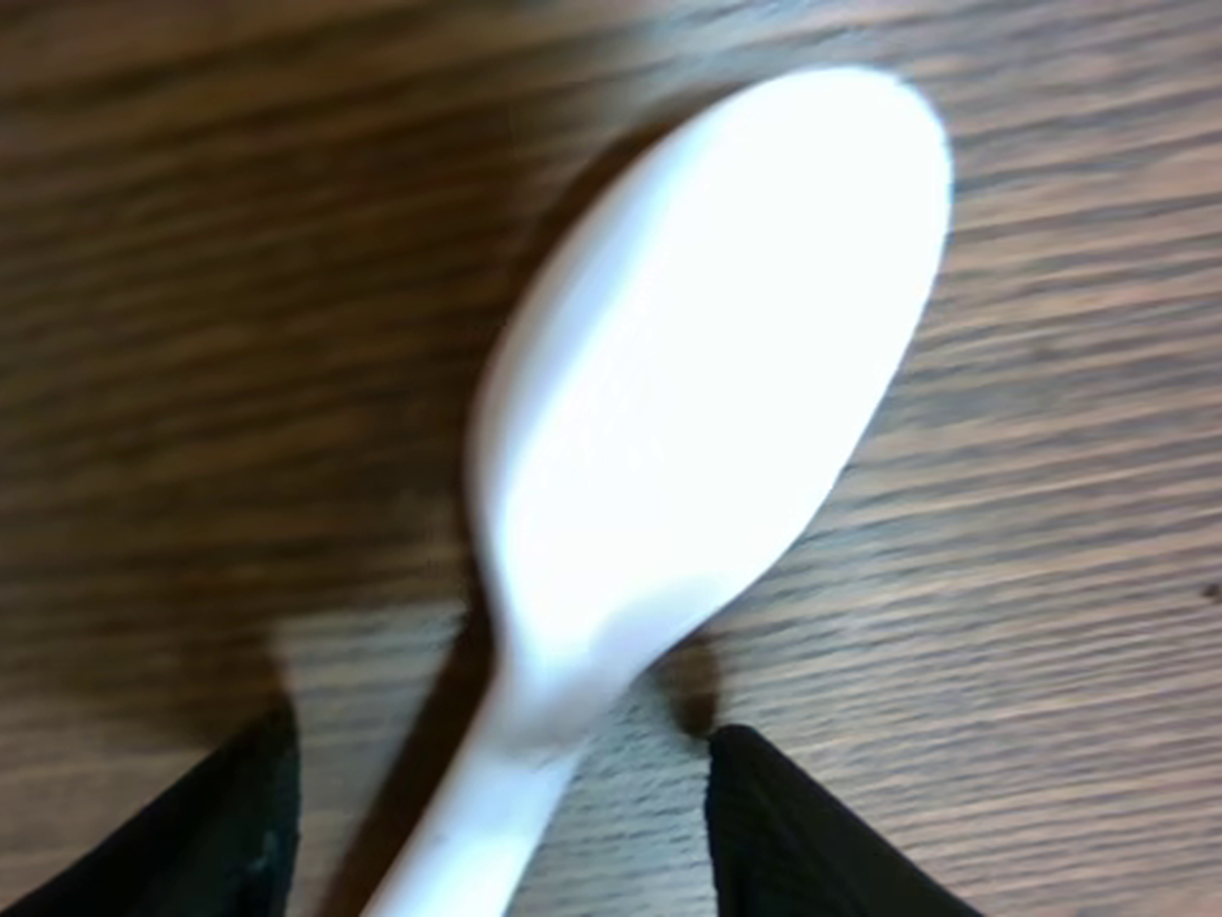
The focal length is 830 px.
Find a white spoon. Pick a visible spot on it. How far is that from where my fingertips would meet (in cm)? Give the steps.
Where the fingertips would meet: at (501, 754), depth ≈ 9.5 cm
White spoon: at (706, 340), depth ≈ 6.9 cm
Forward = object depth - fingertip depth = 6.9 - 9.5 = -2.6 cm
Right of the fingertips ≈ 1.7 cm
Down from the fingertips ≈ -4.4 cm
Total distance = √(forward² + right² + down²) = √((-2.6)² + 1.7² + (-4.4)²) = 5.4 cm
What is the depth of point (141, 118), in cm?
6.6
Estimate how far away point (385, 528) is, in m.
0.084
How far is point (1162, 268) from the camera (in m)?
0.076
